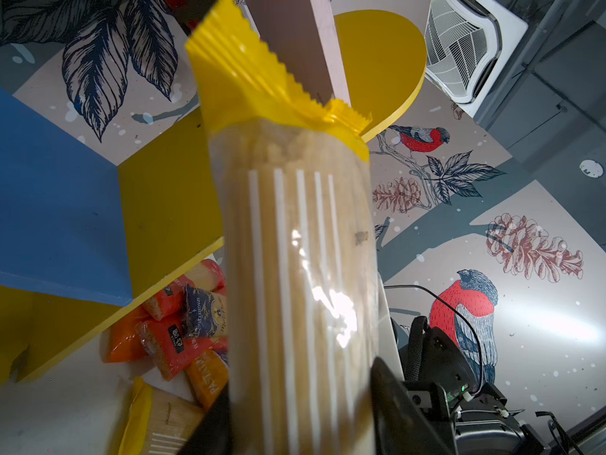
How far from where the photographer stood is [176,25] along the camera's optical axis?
0.460 metres

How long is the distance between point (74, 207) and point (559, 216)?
103.3 cm

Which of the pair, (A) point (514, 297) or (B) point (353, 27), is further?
(A) point (514, 297)

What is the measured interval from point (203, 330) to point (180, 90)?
1.521 feet

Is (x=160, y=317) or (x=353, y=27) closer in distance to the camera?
(x=353, y=27)

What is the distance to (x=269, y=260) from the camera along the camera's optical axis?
63 millimetres

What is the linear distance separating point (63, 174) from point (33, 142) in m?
0.035

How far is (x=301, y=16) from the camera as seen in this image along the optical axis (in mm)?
164

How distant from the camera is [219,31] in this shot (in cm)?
6.2

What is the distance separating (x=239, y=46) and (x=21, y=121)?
0.330 metres

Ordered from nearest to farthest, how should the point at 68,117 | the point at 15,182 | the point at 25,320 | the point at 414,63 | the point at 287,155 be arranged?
the point at 287,155 → the point at 15,182 → the point at 414,63 → the point at 25,320 → the point at 68,117

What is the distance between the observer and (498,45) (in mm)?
1762

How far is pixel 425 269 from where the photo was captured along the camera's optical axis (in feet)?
2.442

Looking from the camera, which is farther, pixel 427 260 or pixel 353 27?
pixel 427 260

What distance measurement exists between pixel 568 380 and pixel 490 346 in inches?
7.04

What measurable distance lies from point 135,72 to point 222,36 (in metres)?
0.565

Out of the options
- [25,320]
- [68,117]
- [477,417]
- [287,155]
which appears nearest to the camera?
[287,155]

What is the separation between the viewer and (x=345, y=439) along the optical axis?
6.5 centimetres

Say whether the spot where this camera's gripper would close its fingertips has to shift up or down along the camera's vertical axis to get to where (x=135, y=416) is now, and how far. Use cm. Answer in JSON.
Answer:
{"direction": "down", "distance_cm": 17.3}

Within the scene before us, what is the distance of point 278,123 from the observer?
66 mm

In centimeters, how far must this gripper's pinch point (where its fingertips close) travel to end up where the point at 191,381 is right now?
44.8

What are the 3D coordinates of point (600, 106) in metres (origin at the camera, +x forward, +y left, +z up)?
(2.089, -2.544, 0.968)

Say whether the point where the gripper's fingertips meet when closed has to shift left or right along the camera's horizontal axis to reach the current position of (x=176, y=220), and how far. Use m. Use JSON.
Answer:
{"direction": "left", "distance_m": 0.140}

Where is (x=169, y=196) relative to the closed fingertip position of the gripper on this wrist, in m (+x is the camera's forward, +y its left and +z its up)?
(0.207, 0.157, 0.083)

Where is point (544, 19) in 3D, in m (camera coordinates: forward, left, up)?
(1.536, -1.521, 1.221)

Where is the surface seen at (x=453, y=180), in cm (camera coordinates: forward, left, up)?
(77.6, -46.6, 13.7)

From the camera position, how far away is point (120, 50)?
0.447 metres
